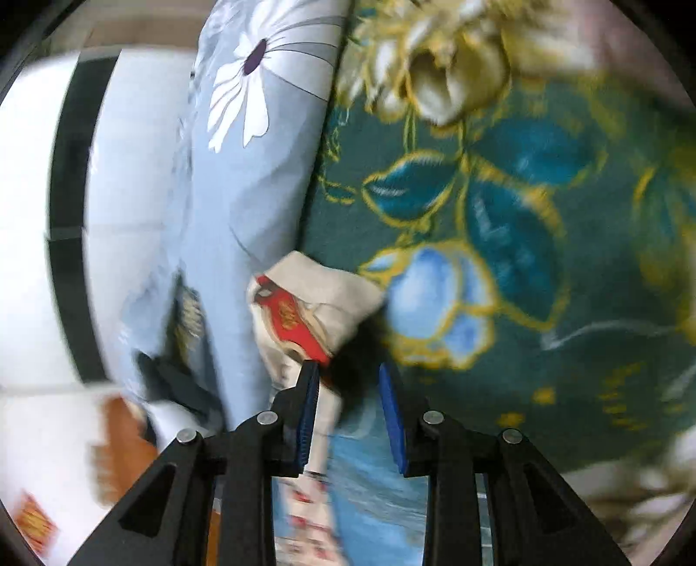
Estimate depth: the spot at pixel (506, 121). 6.9 centimetres
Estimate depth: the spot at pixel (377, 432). 13.7 centimetres
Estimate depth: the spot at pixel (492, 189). 8.1 centimetres
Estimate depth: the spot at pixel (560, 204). 6.2 centimetres
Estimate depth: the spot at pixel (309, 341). 12.7 centimetres
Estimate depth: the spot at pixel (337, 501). 17.5 centimetres
